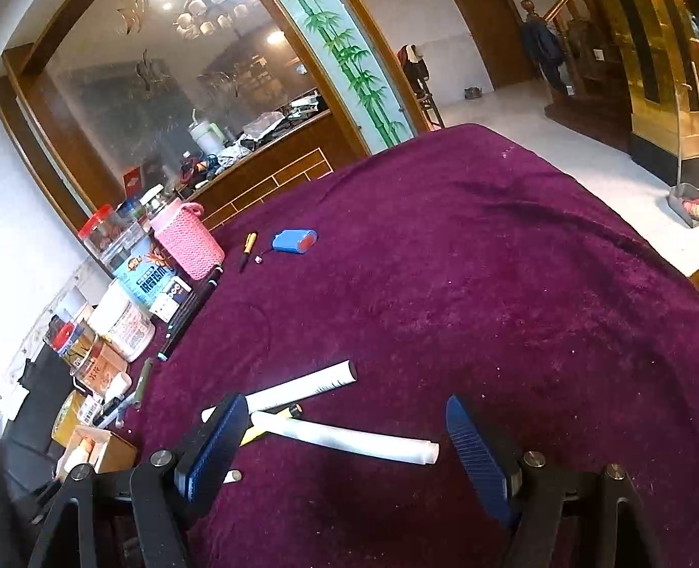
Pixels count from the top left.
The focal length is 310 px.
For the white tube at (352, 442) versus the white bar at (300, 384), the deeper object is the white bar.
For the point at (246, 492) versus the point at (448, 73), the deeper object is the point at (448, 73).
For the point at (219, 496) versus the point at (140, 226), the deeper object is the point at (140, 226).
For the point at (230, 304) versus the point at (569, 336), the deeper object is the point at (230, 304).
